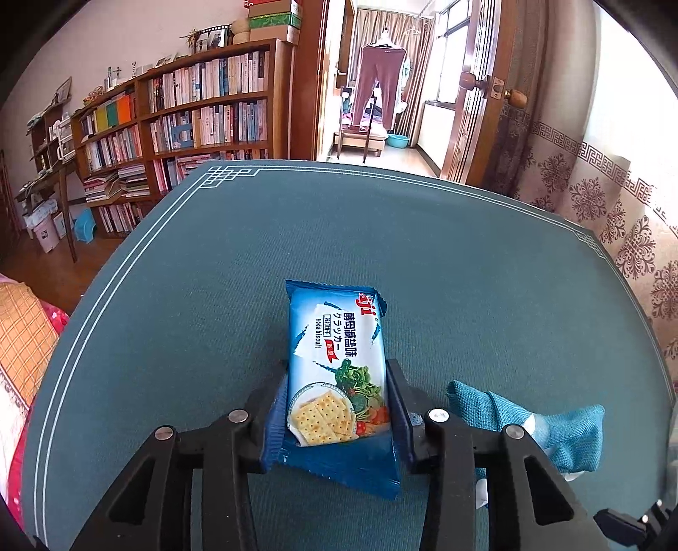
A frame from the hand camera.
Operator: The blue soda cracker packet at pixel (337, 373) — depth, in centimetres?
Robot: 10.7 centimetres
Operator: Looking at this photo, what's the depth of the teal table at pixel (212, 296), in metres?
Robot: 0.172 metres
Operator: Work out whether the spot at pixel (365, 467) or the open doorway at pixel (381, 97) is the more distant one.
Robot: The open doorway at pixel (381, 97)
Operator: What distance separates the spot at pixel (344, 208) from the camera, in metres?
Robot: 0.261 metres
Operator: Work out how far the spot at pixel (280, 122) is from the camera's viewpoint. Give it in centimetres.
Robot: 97.7 centimetres
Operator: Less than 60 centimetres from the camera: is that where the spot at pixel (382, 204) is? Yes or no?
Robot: Yes
